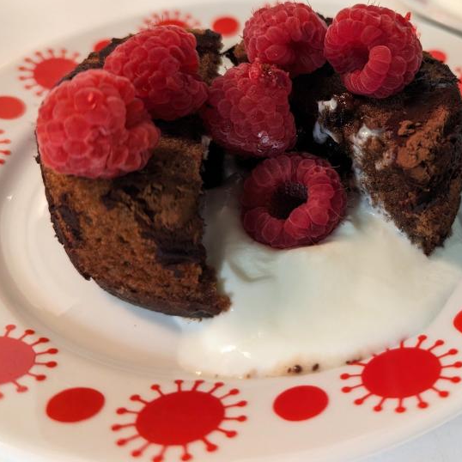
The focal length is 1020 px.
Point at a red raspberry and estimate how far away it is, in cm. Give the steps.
Pixel: (94, 127)
Opposite edges: (36, 120), (158, 134)
Span in the image = sqrt((158 - 36)^2 + (134 - 120)^2) = 123 px
Physical span ≈ 2.2 cm
Depth = focal length * physical span / span in the image = 1020 * 2.2 / 123 = 18.2 cm
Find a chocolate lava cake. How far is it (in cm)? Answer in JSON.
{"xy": [182, 164], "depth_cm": 19.9}
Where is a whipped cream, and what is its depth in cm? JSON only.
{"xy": [317, 293], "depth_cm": 20.0}
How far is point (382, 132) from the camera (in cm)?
20.8
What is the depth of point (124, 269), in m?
0.200
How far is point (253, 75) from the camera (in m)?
0.206
